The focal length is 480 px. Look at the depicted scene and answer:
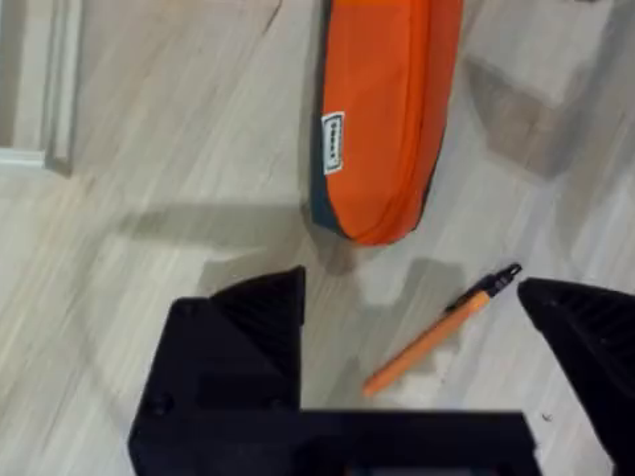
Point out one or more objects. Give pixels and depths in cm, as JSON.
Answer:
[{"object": "bag", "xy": [382, 119], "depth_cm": 26.9}, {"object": "orange pen", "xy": [442, 329], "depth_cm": 34.8}]

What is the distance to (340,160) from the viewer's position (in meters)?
0.295

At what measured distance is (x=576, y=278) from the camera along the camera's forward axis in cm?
37.0

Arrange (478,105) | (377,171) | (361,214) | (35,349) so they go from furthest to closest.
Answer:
(478,105), (35,349), (361,214), (377,171)

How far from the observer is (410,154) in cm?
26.0

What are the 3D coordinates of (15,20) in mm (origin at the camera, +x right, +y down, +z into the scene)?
(-196, -141, 308)

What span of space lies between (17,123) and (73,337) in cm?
14.7

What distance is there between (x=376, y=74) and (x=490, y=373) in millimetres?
231

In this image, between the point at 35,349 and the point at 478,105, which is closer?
the point at 35,349

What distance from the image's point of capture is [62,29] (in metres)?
0.321

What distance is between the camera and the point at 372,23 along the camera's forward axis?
0.280 m

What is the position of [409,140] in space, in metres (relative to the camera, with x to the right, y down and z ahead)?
(0.049, -0.052, 0.261)

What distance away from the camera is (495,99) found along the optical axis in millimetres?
365

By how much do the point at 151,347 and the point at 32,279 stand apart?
0.301 feet

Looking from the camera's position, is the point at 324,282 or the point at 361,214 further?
the point at 324,282

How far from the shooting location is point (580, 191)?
37.2 centimetres

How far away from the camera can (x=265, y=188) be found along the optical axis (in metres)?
0.342

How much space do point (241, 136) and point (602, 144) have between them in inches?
10.82
